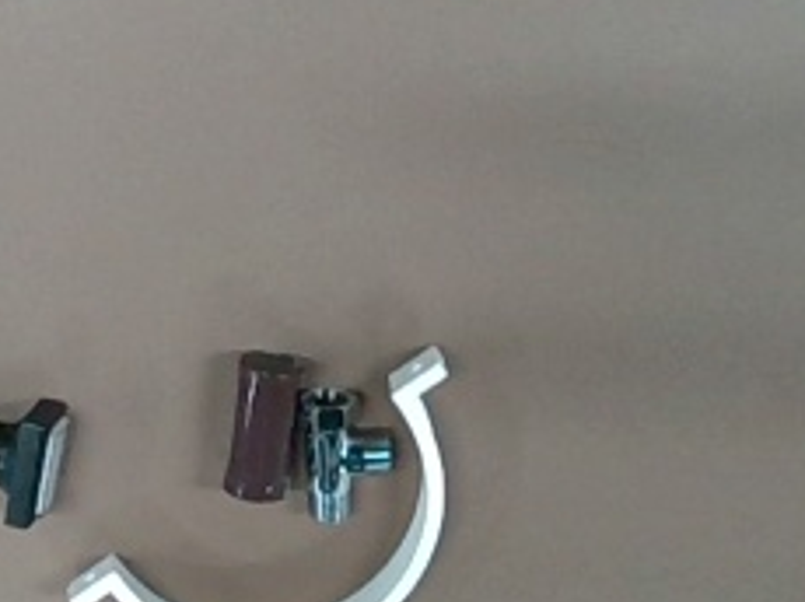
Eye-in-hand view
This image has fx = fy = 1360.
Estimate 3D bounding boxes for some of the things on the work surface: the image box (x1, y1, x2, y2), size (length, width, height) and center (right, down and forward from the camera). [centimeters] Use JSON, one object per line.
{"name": "dark brown cylinder", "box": [224, 350, 308, 504], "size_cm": [6.2, 2.8, 2.4], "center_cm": [-6.1, 5.3, 59.2]}
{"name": "black metal fitting", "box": [301, 388, 396, 525], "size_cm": [5.7, 3.9, 1.8], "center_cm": [-2.5, 6.7, 60.5]}

